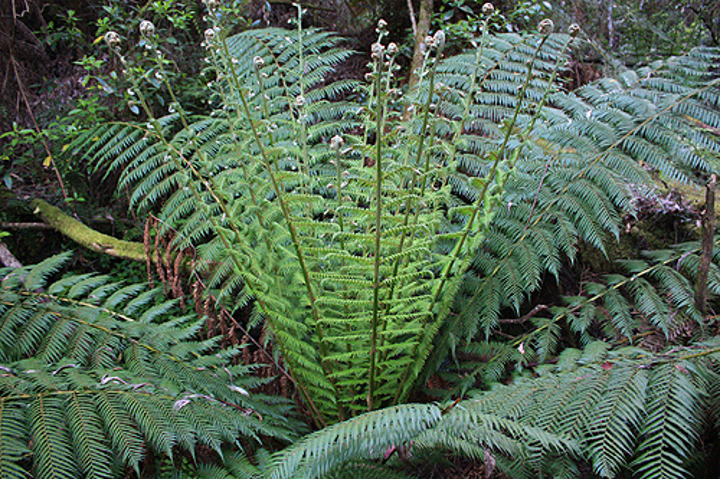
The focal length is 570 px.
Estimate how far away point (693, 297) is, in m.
2.347
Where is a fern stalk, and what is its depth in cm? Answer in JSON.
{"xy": [460, 245], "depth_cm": 210.2}
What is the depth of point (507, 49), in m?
3.039
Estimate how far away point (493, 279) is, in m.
2.490
